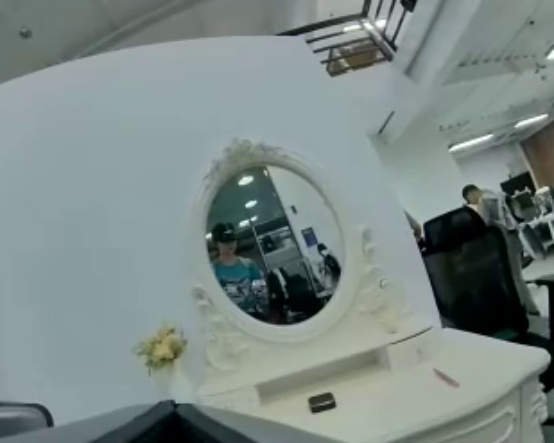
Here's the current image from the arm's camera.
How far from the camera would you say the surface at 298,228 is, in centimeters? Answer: The depth is 97.1 centimeters.
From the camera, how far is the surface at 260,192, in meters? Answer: Its depth is about 0.989 meters.
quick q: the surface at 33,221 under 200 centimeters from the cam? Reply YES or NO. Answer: YES
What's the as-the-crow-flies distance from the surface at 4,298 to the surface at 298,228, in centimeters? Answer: About 139.6 centimeters apart.
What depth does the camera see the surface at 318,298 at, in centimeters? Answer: Maybe 91.8 centimeters.
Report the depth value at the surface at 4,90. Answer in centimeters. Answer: 112.4 centimeters from the camera.
